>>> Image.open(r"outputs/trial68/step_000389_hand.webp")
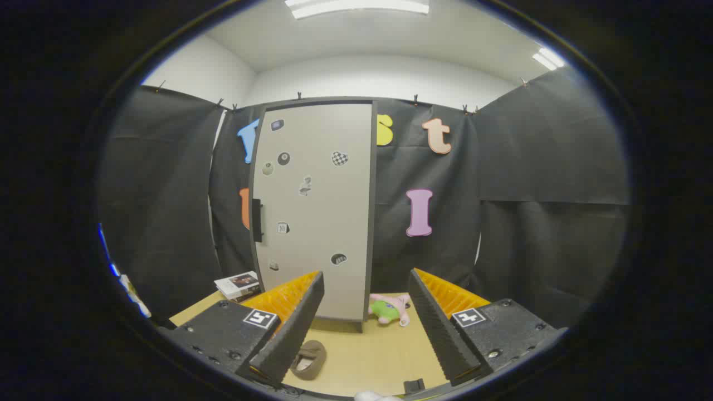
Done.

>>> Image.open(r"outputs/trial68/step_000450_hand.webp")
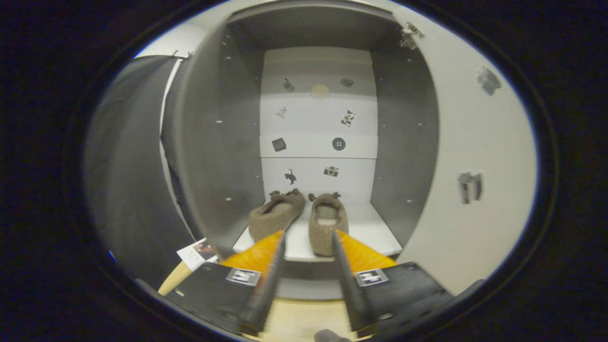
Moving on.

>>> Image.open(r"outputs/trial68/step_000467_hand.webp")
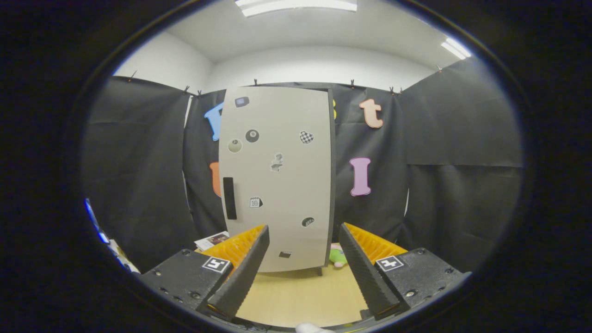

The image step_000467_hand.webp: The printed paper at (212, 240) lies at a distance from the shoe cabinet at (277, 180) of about 656 mm.
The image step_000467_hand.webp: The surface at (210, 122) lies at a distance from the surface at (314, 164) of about 1077 mm.
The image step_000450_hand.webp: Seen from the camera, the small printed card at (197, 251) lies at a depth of 426 mm.
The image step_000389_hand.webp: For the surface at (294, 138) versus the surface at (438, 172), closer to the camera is the surface at (294, 138).
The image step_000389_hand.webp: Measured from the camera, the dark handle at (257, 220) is 502 mm away.
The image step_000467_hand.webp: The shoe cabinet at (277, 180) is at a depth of 478 mm.
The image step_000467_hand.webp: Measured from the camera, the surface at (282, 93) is 460 mm away.
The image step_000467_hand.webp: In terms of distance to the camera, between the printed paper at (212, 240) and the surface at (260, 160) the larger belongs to the printed paper at (212, 240).
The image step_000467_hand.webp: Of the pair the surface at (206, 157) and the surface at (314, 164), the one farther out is the surface at (206, 157).
